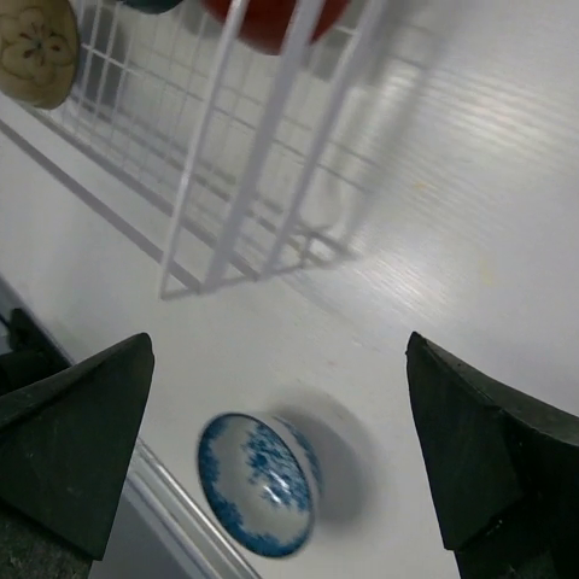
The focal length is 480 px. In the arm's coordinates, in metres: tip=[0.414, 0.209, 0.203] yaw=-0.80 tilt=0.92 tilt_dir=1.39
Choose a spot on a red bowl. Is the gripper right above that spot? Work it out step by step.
Red bowl: pixel (275, 21)
Where the gripper would land: (472, 274)
Error right in the picture ≈ -0.095 m
Error up in the picture ≈ 0.148 m
Picture right, in the arm's axes = (cos(yaw), sin(yaw)) = (cos(-0.80), sin(-0.80)) = (0.697, -0.717)
Picture up, in the arm's axes = (-sin(yaw), cos(yaw)) = (0.717, 0.697)
Move = error right * picture right + error up * picture up = -0.095 * (0.697, -0.717) + 0.148 * (0.717, 0.697) = (0.040, 0.171) m
Target = tip + move = (0.414, 0.209) + (0.040, 0.171) = (0.454, 0.380) m
Distance to move = sqrt(0.040^2 + 0.171^2) = 0.176 m
Lined up (within 0.02 m)? 0.176 >= 0.02, so no
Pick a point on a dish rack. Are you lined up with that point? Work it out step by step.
Dish rack: pixel (218, 132)
Where the gripper would land: (472, 274)
Error right in the picture ≈ -0.219 m
Error up in the picture ≈ 0.106 m
Picture right, in the arm's axes = (cos(yaw), sin(yaw)) = (cos(-0.80), sin(-0.80)) = (0.697, -0.717)
Picture up, in the arm's axes = (-sin(yaw), cos(yaw)) = (0.717, 0.697)
Move = error right * picture right + error up * picture up = -0.219 * (0.697, -0.717) + 0.106 * (0.717, 0.697) = (-0.077, 0.231) m
Target = tip + move = (0.414, 0.209) + (-0.077, 0.231) = (0.337, 0.440) m
Distance to move = sqrt((-0.077)^2 + 0.231^2) = 0.243 m
Lined up (within 0.02 m)? 0.243 >= 0.02, so no
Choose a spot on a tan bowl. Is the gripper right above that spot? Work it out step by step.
Tan bowl: pixel (23, 41)
Where the gripper would land: (472, 274)
Error right in the picture ≈ -0.357 m
Error up in the picture ≈ 0.184 m
Picture right, in the arm's axes = (cos(yaw), sin(yaw)) = (cos(-0.80), sin(-0.80)) = (0.697, -0.717)
Picture up, in the arm's axes = (-sin(yaw), cos(yaw)) = (0.717, 0.697)
Move = error right * picture right + error up * picture up = -0.357 * (0.697, -0.717) + 0.184 * (0.717, 0.697) = (-0.117, 0.384) m
Target = tip + move = (0.414, 0.209) + (-0.117, 0.384) = (0.297, 0.593) m
Distance to move = sqrt((-0.117)^2 + 0.384^2) = 0.401 m
Lined up (within 0.02 m)? 0.401 >= 0.02, so no
